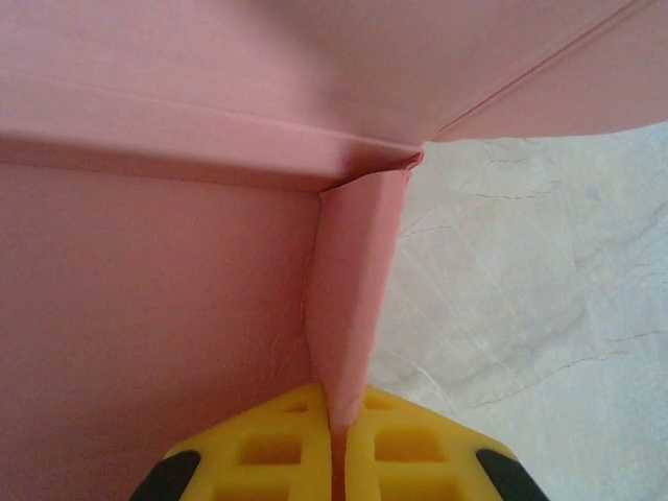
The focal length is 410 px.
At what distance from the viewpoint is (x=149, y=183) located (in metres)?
0.084

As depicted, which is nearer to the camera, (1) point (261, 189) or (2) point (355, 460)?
(2) point (355, 460)

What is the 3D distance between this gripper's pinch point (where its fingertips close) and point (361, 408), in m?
0.017

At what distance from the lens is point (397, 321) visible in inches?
5.00

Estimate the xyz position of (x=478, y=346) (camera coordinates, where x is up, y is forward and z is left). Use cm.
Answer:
(-3.4, 14.7, -5.4)

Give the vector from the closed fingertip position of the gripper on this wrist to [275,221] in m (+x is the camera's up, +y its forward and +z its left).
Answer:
(0.042, 0.007, 0.015)

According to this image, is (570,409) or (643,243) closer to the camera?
(570,409)

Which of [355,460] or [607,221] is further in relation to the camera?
[607,221]

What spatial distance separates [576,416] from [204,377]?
0.171 m

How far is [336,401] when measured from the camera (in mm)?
78

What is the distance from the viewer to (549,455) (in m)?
0.171

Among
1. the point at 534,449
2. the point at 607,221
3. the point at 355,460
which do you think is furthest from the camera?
the point at 607,221

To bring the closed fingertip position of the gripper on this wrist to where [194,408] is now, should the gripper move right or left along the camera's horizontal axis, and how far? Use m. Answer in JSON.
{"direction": "left", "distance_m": 0.032}

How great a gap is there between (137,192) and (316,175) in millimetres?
37

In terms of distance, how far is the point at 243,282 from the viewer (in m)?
0.097

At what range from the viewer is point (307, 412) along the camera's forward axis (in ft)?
0.251

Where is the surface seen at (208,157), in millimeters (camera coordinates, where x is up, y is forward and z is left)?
(18, 76, 22)

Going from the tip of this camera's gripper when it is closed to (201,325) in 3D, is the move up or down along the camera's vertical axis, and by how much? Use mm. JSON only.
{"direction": "up", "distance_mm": 19}

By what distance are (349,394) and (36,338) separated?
0.195 feet

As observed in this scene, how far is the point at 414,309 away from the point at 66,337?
0.308ft

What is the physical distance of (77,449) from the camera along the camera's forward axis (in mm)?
80

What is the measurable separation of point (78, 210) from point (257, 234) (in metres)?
0.037

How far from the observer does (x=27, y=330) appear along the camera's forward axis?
0.247 ft

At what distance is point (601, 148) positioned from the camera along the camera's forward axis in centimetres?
18.9

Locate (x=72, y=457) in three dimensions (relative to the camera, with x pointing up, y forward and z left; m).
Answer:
(-0.040, 0.080, 0.050)

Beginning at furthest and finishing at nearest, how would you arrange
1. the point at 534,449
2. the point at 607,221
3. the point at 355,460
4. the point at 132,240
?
the point at 607,221, the point at 534,449, the point at 132,240, the point at 355,460
